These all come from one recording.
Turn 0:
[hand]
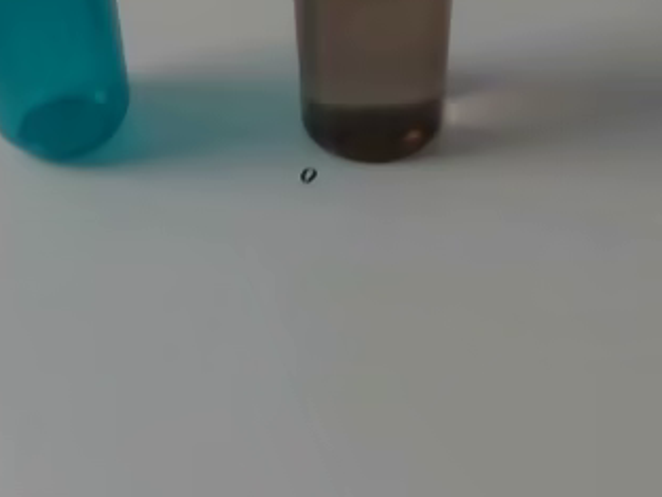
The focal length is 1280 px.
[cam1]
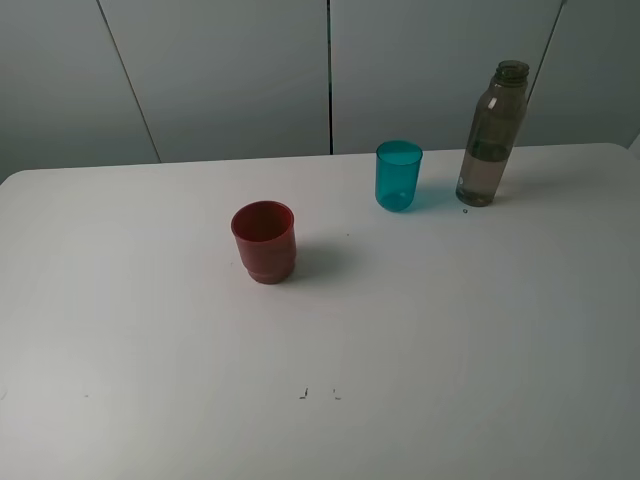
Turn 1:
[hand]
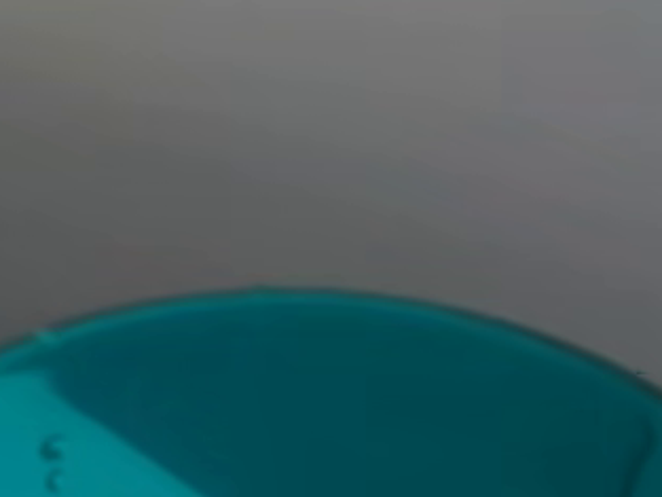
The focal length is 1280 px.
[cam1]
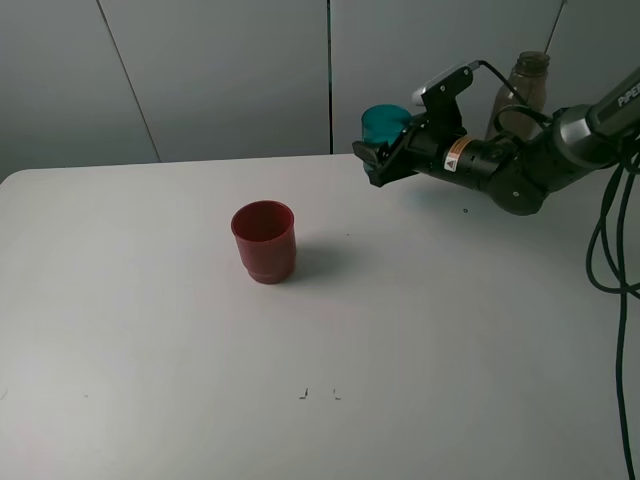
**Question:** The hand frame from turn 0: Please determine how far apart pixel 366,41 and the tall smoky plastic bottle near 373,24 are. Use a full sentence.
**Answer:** Going straight from pixel 366,41 to the tall smoky plastic bottle near 373,24 covers 0.8 centimeters.

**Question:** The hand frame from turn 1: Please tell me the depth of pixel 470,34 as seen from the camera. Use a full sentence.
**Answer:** From where the picture was taken, pixel 470,34 is about 39.9 centimeters away.

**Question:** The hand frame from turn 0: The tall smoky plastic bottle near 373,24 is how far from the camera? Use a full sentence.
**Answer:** The camera sees the tall smoky plastic bottle near 373,24 at a depth of 49.7 centimeters.

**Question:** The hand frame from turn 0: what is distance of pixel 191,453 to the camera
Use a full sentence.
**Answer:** The camera's distance to pixel 191,453 comes out to 43.3 centimeters.

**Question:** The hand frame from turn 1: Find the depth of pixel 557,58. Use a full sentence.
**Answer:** The camera is separated from pixel 557,58 by 38.9 centimeters.

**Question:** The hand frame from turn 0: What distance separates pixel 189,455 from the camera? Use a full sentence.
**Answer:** Pixel 189,455 is at a depth of 43.3 centimeters.

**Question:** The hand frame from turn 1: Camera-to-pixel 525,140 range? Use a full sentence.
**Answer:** The distance from the camera to pixel 525,140 is 40.5 centimeters.

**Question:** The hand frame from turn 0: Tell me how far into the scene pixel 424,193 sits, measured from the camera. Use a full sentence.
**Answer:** From where the picture was taken, pixel 424,193 is about 53.2 centimeters away.

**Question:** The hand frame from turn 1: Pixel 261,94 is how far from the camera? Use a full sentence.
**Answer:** The camera is separated from pixel 261,94 by 44.4 centimeters.

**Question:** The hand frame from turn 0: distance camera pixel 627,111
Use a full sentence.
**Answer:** The camera's distance to pixel 627,111 comes out to 56.7 centimeters.

